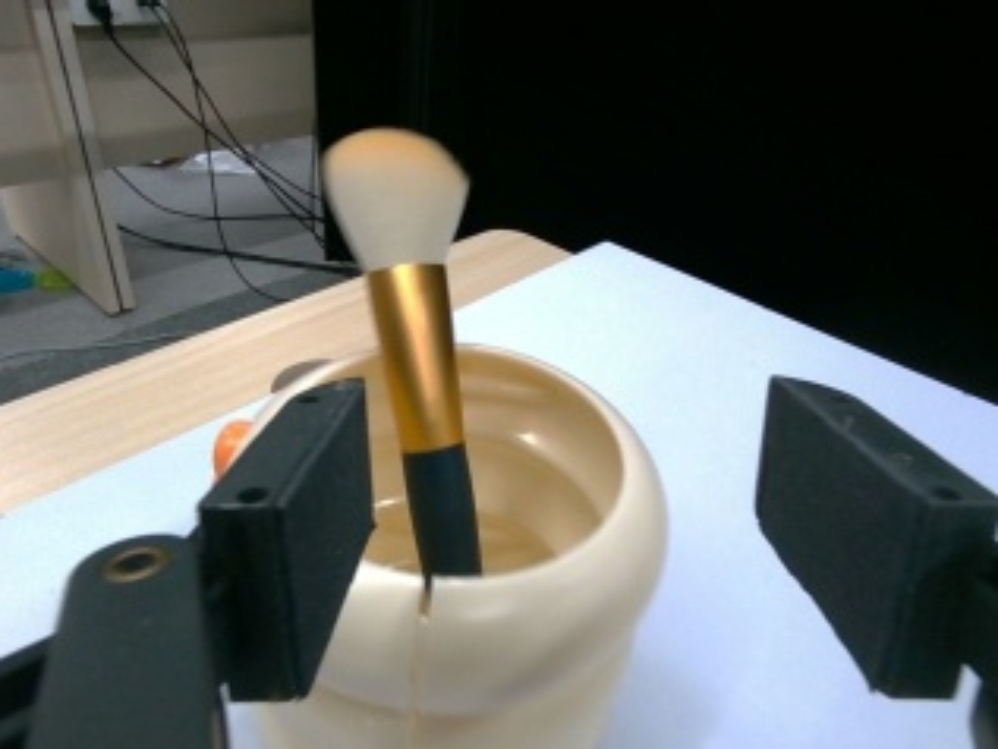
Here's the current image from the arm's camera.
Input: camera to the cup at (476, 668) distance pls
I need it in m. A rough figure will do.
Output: 0.13 m.
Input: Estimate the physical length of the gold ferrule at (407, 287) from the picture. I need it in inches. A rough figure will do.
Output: 2 in.
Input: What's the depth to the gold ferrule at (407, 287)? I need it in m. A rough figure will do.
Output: 0.17 m.
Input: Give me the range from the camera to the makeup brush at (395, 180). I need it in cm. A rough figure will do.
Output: 17 cm.
